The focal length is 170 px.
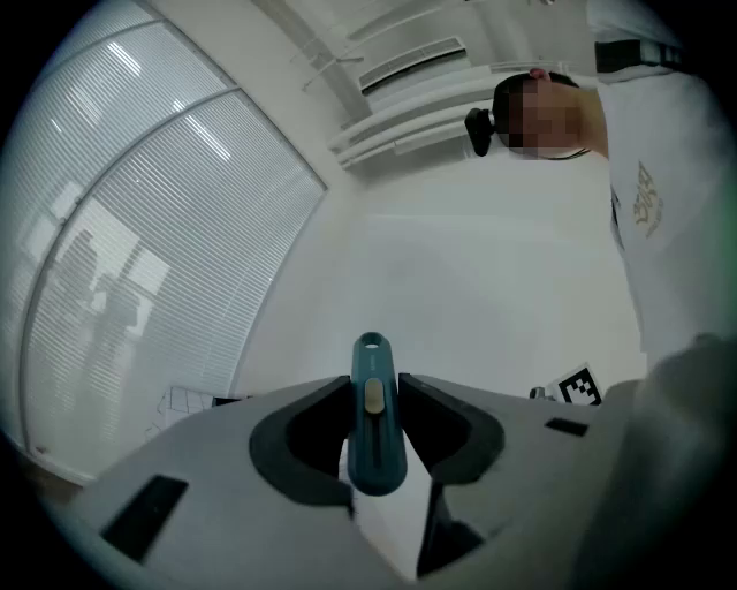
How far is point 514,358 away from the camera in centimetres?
46.1

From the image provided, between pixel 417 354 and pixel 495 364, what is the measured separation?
287 mm

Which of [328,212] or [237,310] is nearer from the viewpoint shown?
[237,310]

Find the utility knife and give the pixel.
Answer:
[375,422]

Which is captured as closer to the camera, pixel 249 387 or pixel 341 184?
pixel 249 387

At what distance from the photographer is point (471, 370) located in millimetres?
518

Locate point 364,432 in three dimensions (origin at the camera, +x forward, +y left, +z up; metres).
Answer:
(0.088, 0.003, -0.084)

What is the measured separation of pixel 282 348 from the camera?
0.957m

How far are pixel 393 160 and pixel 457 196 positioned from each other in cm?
118.7

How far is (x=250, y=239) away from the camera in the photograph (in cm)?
82.0

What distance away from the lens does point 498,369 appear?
474 millimetres

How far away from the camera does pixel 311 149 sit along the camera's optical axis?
1122 mm

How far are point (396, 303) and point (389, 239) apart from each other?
0.470 m

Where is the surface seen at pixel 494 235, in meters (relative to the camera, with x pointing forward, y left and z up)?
(0.710, -0.600, 0.282)

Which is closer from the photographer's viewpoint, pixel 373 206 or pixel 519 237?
pixel 519 237

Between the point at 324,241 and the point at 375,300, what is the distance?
0.688 metres

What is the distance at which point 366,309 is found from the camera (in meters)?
0.888

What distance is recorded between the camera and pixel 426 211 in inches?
40.36
